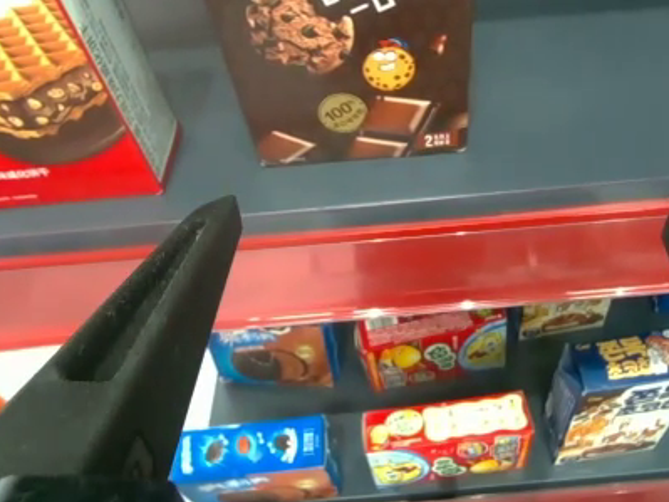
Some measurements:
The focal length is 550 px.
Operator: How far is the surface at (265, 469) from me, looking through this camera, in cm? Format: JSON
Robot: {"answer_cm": 40.8}
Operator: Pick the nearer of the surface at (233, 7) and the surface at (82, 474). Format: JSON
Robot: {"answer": "surface at (82, 474)"}
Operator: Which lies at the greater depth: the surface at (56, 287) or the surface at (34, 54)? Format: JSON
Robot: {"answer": "surface at (56, 287)"}
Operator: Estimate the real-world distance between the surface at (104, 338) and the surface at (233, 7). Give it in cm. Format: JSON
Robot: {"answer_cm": 11.2}
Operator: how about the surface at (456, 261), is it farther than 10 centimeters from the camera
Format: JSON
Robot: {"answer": true}
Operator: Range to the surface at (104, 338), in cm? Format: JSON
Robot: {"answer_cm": 8.9}
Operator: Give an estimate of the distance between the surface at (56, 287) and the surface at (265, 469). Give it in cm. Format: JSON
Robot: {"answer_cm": 25.6}
